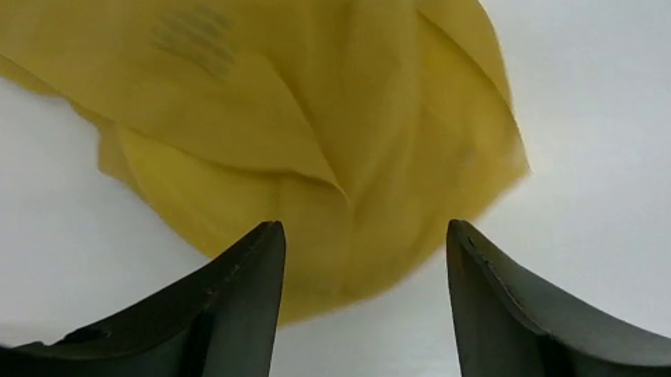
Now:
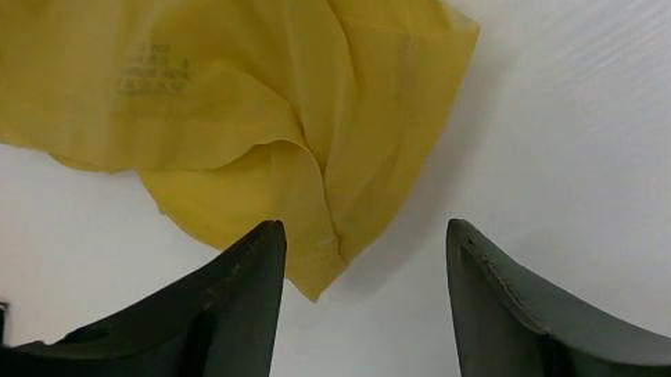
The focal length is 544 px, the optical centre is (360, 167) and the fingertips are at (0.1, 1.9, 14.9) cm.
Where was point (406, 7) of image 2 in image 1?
[482, 122]
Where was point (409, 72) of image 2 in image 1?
[456, 175]
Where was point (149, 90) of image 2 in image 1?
[185, 55]
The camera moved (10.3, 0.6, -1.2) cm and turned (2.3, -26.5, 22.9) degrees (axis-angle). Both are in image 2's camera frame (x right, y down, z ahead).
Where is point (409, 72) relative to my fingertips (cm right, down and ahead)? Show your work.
Same point in image 1: (456, 175)
Lens distortion: small
With the camera's turn undone = (456, 175) rotated by (-2.3, 26.5, -22.9) degrees = (753, 96)
Parallax in x = 753 − 409 = 344 px
Pixels from centre = 753 − 360 = 393 px
Depth = (focal length × move right − pixels from centre × move ahead) ÷ parallax = (544 × 10.3 − 393 × (-1.2)) ÷ 344 = (5603.2 − (-471.6)) ÷ 344 = 6074.8 ÷ 344 = 17.7 cm
Right of the camera = (x − centre x) × depth ÷ focal length = (409 − 360) × 17.7 ÷ 544 = 1.6 cm
Down from the camera = (y − centre y) × depth ÷ focal length = (72 − 167) × 17.7 ÷ 544 = -3.1 cm
From the fingertips = (right, down, depth) − fingertips = (1.6, -3.1, 17.7) − (0.1, 1.9, 14.9) = (1.5, -5.0, 2.8) cm
Between the fingers? no
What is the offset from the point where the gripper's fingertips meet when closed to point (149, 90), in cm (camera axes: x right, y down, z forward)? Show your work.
Same point in image 1: (185, 55)
Lens distortion: small
With the camera's turn undone = (185, 55) rotated by (-2.3, 26.5, -22.9) degrees = (413, 106)
Parallax in x = 413 − 149 = 264 px
Pixels from centre = 413 − 360 = 53 px
Depth = (focal length × move right − pixels from centre × move ahead) ÷ parallax = (544 × 10.3 − 53 × (-1.2)) ÷ 264 = (5603.2 − (-63.6)) ÷ 264 = 5666.8 ÷ 264 = 21.5 cm
Right of the camera = (x − centre x) × depth ÷ focal length = (149 − 360) × 21.5 ÷ 544 = -8.3 cm
Down from the camera = (y − centre y) × depth ÷ focal length = (90 − 167) × 21.5 ÷ 544 = -3.0 cm
From the fingertips = (right, down, depth) − fingertips = (-8.3, -3.0, 21.5) − (0.1, 1.9, 14.9) = (-8.4, -4.9, 6.6) cm
Between the fingers? no
